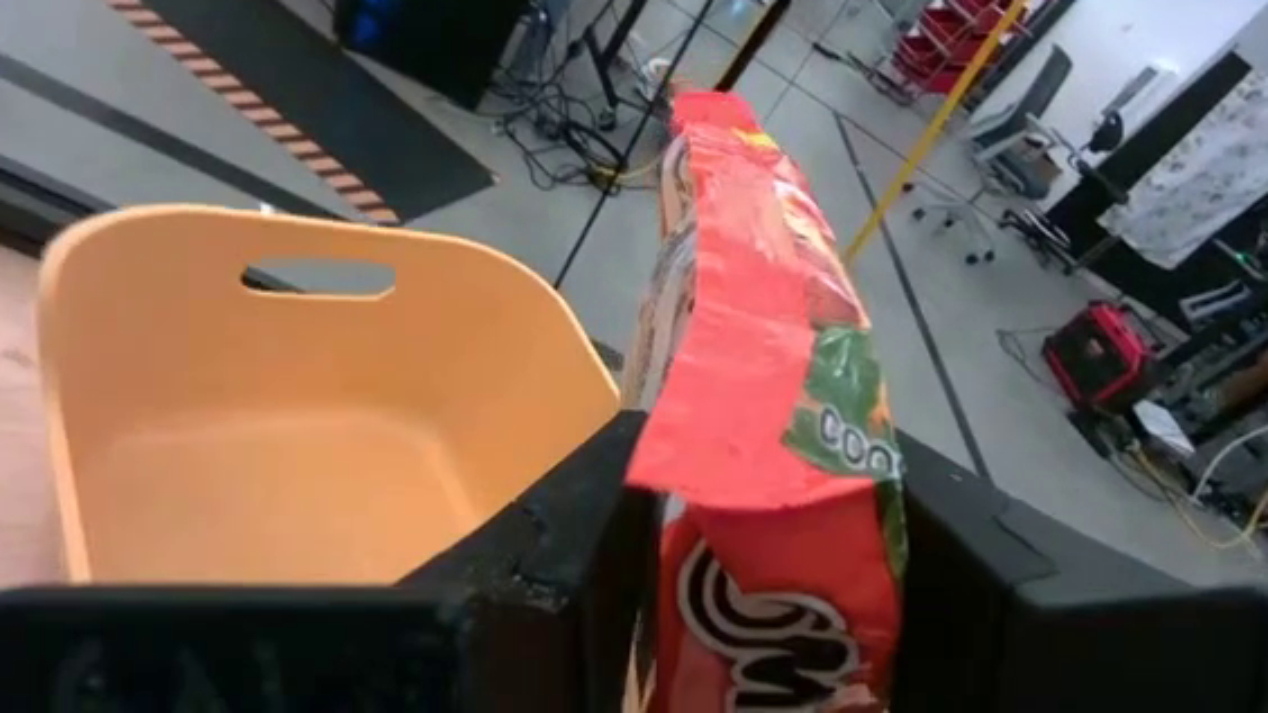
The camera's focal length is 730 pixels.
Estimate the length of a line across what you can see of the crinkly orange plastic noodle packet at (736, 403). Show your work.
Real size ≈ 2.4 cm
Endpoints: (653, 408), (885, 396)
Apparent size = √((885 - 653)² + (408 - 396)²) = 232 px
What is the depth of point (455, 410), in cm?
25.1
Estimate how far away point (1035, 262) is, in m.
4.787
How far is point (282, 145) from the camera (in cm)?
163.4
